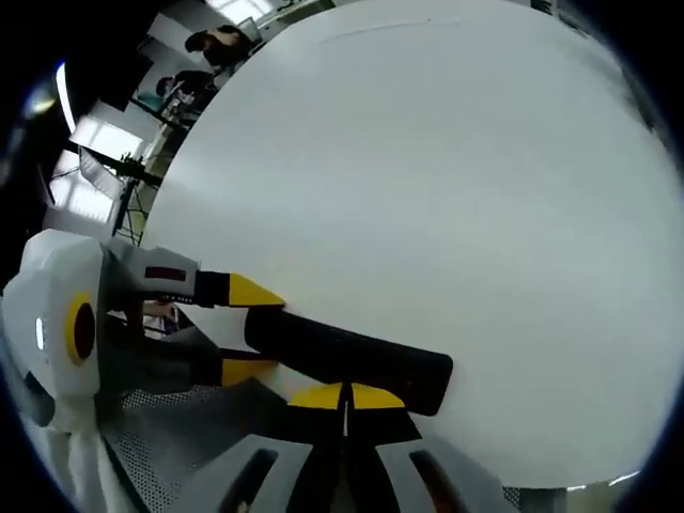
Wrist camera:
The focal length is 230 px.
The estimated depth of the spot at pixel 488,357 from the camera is 10.2 cm.
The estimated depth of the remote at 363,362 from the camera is 12.3 cm.
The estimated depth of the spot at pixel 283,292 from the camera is 17.1 cm.
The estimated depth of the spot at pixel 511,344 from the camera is 9.7 cm.
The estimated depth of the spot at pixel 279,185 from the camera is 20.0 cm.
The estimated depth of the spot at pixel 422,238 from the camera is 13.3 cm.
